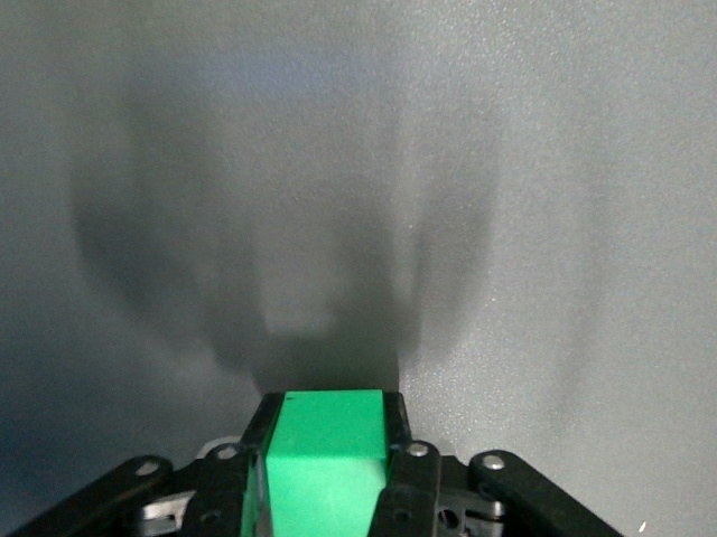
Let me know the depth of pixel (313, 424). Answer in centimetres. 13.6 centimetres
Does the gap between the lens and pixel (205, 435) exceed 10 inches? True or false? false
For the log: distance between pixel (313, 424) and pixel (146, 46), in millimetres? 129 millimetres
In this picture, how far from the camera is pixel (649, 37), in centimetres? 12.7 centimetres
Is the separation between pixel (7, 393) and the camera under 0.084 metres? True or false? false
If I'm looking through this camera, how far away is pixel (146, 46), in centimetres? 13.4 centimetres
